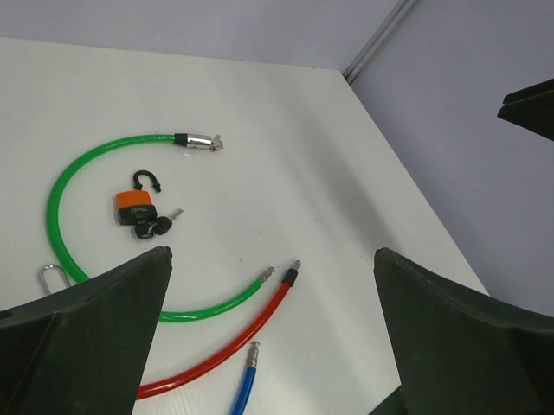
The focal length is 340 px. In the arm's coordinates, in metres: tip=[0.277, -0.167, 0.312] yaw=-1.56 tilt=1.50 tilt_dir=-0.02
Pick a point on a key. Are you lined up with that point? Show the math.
Key: at (164, 222)
Where the gripper would land if it went straight down: (143, 369)
Gap right in the image ≈ -0.015 m (measured parallel to the ground, though from here the point appears right of the landing spot)
Gap up in the image ≈ 0.179 m
Image right, in the arm's axes = (cos(yaw), sin(yaw)) = (cos(-1.56), sin(-1.56)) = (0.011, -1.000)
Image up, in the arm's axes = (-sin(yaw), cos(yaw)) = (1.000, 0.011)
Move = gap right * image right + gap up * image up = -0.015 * (0.011, -1.000) + 0.179 * (1.000, 0.011) = (0.179, 0.017) m
New position = tip + move = (0.277, -0.167) + (0.179, 0.017) = (0.456, -0.150) m
Length of the move = sqrt(0.179^2 + 0.017^2) = 0.180 m
Lined up (within 0.02 m)? 0.180 >= 0.02, so no
